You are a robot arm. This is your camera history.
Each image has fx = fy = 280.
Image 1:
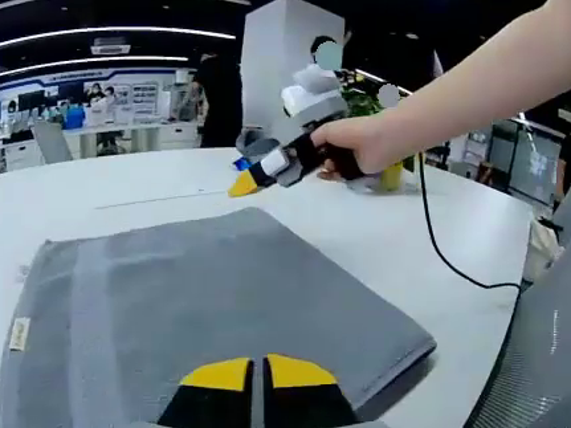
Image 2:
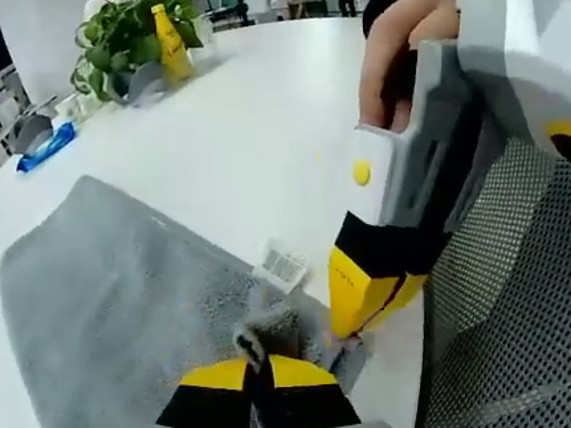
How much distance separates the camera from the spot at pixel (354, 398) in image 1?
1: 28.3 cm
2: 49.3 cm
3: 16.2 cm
3
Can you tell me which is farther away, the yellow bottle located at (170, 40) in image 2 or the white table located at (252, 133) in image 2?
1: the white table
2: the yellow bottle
2
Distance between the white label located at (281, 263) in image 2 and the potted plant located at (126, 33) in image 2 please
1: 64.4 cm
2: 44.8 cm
1
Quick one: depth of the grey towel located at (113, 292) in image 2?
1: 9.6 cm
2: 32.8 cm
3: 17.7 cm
3
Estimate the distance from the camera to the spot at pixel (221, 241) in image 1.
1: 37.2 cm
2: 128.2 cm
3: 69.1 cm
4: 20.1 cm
1
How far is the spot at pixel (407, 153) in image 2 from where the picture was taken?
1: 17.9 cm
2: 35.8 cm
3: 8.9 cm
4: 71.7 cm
3
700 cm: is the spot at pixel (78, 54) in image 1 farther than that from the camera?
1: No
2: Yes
1
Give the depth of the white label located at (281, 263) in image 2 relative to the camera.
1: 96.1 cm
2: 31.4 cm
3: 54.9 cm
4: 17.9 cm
4
